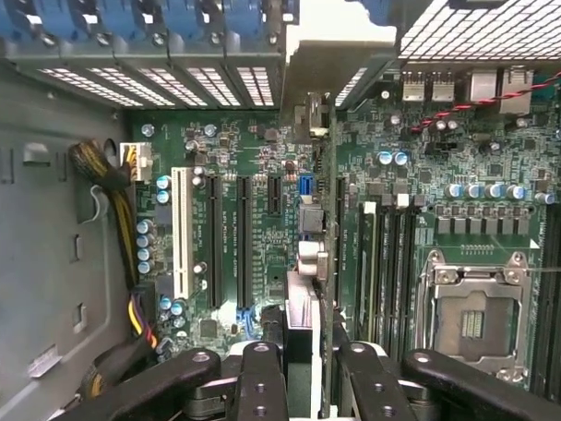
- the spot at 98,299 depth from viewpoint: 0.214 metres
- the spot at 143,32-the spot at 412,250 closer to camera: The spot at 143,32
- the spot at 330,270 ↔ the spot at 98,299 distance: 0.157 metres
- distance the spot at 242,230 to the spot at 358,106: 0.111 metres
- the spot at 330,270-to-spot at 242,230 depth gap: 0.119 metres
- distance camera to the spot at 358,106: 0.235 metres
